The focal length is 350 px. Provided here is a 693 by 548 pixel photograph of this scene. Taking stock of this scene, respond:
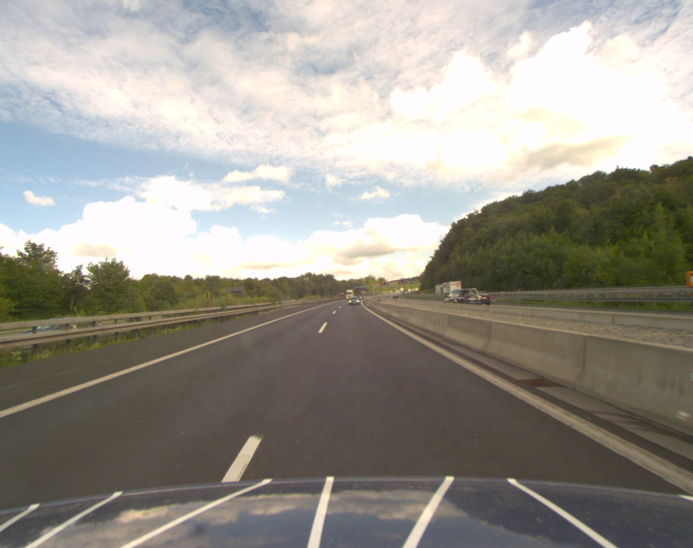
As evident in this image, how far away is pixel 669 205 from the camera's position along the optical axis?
243 feet

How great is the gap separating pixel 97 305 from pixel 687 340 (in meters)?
53.6

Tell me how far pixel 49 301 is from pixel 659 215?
313ft

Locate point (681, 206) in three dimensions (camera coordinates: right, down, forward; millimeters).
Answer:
(65156, -12703, 73683)

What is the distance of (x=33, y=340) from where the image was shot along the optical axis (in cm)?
1015

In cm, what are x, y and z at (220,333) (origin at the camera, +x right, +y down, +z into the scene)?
(-629, 300, 1695)

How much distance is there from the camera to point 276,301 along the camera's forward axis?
4689 cm

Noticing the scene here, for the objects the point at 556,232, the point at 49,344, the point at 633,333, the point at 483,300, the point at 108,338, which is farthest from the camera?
the point at 556,232

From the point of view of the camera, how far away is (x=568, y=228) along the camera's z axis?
8014 cm

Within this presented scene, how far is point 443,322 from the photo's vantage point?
13.2m

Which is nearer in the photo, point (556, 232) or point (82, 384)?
point (82, 384)

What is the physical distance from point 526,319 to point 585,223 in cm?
8252

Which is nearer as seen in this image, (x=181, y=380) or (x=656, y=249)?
(x=181, y=380)

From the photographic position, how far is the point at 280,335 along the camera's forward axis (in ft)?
50.8

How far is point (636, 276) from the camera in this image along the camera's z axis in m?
59.9

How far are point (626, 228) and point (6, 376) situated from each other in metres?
92.1

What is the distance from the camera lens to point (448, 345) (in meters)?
11.4

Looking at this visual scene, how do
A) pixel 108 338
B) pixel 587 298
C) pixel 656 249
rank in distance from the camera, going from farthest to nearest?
pixel 656 249
pixel 587 298
pixel 108 338

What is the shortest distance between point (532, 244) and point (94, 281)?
8406 cm

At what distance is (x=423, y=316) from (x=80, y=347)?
1431 centimetres

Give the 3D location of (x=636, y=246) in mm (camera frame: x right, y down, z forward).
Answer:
(52050, -4523, 67010)

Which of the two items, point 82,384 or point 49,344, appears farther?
point 49,344

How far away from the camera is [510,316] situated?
13.2 metres
